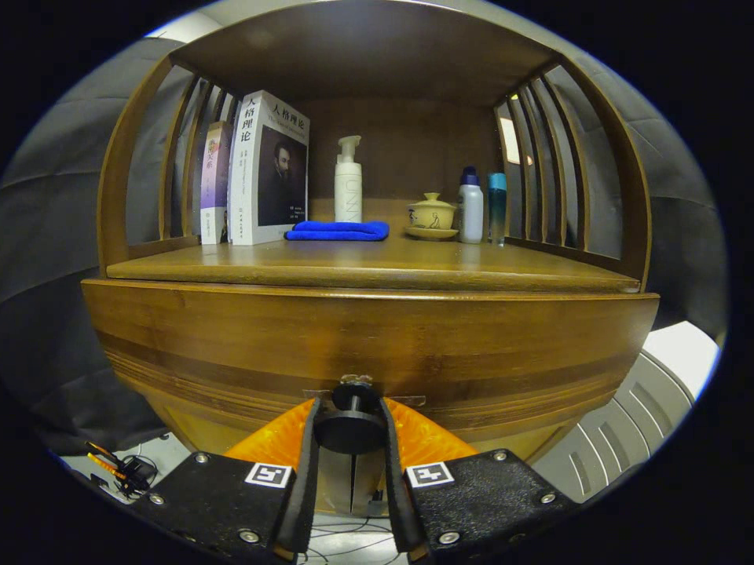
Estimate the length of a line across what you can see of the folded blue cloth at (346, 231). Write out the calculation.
True span: about 14.4 cm
Edges: (288, 231), (388, 231)
Span in pixels = 388 - 288 = 100 px
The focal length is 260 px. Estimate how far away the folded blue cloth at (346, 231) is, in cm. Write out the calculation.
Depth = focal length * true span / span in pixels = 260 * 14.4 / 100 = 37.4 cm
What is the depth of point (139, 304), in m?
0.154
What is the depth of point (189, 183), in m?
0.294
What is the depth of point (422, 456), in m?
0.074
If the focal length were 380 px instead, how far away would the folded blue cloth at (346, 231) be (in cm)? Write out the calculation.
Depth = focal length * true span / span in pixels = 380 * 14.4 / 100 = 54.7 cm
